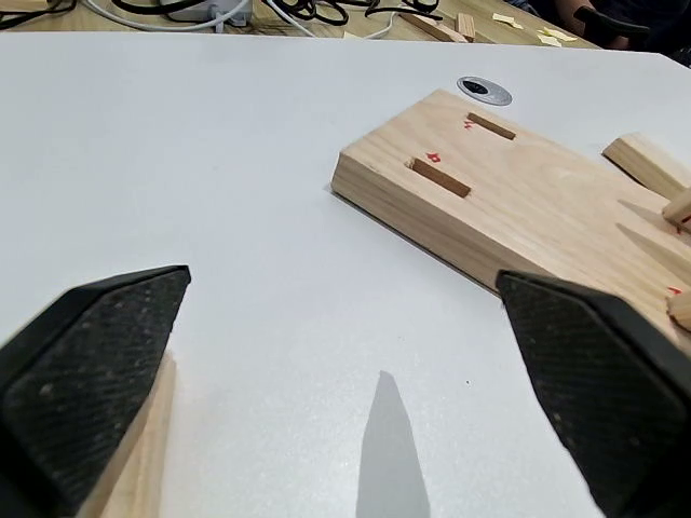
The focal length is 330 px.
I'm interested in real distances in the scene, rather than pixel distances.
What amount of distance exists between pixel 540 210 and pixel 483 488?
142mm

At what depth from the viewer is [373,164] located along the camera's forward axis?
177 mm

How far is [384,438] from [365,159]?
136 mm

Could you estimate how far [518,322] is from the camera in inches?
3.40

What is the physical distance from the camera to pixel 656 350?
5.3 centimetres

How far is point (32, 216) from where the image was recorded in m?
0.14

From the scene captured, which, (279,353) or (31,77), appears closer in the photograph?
(279,353)

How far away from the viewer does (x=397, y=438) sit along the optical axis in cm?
11.8

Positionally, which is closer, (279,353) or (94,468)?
(94,468)

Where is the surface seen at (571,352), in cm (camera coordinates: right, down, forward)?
(4.6, 1.7, 6.7)

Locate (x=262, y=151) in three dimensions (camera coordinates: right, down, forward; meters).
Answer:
(-0.051, -0.074, 0.205)

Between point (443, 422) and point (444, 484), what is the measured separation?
20mm

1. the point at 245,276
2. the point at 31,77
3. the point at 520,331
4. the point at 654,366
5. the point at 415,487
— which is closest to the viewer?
the point at 654,366

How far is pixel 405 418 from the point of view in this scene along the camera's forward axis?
0.404 feet

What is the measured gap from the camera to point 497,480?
0.12 meters

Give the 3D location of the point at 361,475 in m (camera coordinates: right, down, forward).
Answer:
(0.006, 0.069, 0.109)

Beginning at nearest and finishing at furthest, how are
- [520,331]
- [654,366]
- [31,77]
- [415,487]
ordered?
1. [654,366]
2. [520,331]
3. [415,487]
4. [31,77]

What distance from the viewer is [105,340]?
0.210 feet

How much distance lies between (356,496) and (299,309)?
0.07m

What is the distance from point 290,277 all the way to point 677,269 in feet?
0.69

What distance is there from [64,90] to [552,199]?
0.31 meters

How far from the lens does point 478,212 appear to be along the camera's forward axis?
16.9 centimetres

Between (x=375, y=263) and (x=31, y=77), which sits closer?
(x=375, y=263)
